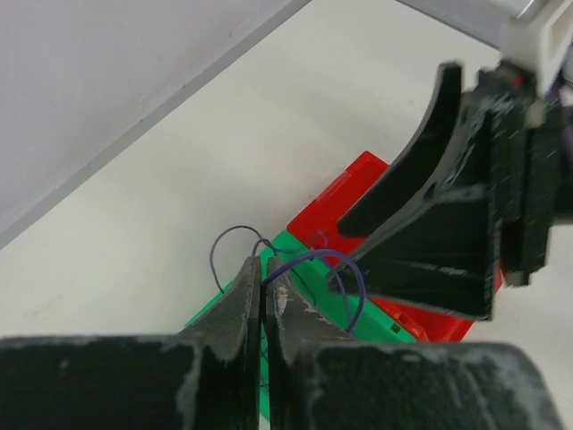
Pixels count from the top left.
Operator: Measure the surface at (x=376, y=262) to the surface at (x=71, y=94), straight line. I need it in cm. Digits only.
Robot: 37.7
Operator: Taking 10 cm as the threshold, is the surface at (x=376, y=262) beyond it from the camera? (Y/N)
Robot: Y
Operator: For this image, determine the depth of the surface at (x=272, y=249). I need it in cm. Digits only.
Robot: 33.6
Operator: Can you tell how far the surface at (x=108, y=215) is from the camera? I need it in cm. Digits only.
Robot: 43.0
